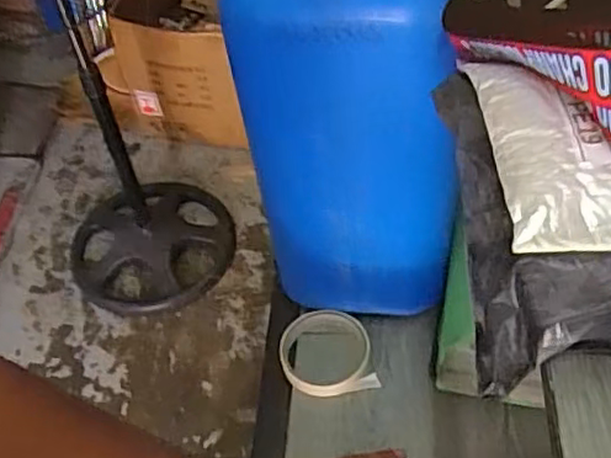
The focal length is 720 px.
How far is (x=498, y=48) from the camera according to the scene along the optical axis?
377 mm

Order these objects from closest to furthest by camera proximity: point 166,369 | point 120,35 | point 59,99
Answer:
point 166,369 → point 120,35 → point 59,99

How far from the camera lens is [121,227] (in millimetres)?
1862

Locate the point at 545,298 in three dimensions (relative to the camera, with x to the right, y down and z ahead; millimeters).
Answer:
(109, 32, 327)

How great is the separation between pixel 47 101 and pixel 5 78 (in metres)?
0.142

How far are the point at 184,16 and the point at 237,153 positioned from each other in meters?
0.458

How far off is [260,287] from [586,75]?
1537mm

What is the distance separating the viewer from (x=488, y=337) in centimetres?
32.5

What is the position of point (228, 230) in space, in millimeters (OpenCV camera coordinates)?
(-202, 5, 1897)

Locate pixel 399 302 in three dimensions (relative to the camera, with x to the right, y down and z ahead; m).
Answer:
(0.091, 0.071, 0.692)

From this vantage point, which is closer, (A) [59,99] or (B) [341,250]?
(B) [341,250]

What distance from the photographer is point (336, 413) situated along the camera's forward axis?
71.4 cm

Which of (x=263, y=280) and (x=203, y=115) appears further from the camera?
(x=203, y=115)

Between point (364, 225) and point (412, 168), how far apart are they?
7.9cm

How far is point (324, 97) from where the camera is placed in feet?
1.755

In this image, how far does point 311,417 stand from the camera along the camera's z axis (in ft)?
2.357

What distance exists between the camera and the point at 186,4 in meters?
2.201

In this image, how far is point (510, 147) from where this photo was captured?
325mm

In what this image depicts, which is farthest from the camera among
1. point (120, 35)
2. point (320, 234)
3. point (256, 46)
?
point (120, 35)

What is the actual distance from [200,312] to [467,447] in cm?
114.5

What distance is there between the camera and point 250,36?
499 millimetres

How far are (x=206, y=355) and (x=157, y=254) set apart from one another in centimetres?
31.6

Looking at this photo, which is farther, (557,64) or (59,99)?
(59,99)
